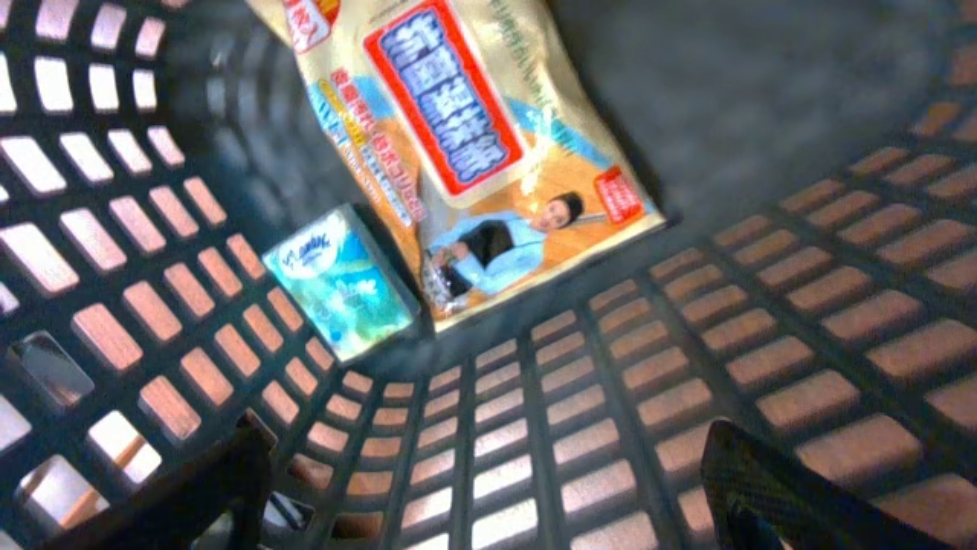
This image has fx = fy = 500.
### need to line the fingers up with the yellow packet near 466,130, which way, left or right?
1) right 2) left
2

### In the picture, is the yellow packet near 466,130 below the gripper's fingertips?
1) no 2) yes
1

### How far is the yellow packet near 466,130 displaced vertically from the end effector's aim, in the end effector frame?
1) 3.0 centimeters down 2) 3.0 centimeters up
2

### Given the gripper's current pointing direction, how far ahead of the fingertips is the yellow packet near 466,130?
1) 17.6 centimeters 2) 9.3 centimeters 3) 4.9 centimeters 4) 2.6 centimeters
1

